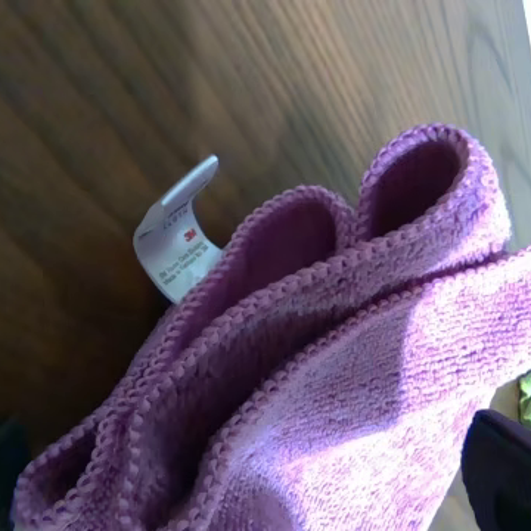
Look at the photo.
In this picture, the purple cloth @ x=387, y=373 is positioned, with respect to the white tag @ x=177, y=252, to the right.
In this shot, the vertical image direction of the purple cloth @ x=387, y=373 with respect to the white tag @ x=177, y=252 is down.
